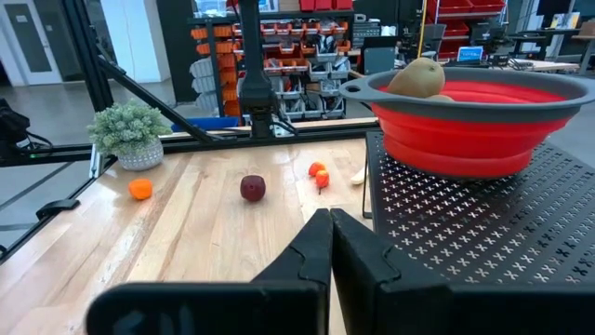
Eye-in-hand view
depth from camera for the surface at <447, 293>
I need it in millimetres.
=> approximately 35 mm
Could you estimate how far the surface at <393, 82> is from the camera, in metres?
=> approximately 0.331 m
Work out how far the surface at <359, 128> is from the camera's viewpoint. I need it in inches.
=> approximately 32.6 in
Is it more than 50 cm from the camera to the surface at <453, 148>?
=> no
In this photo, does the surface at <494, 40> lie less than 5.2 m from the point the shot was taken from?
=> yes
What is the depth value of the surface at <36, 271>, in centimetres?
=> approximately 39.3 cm
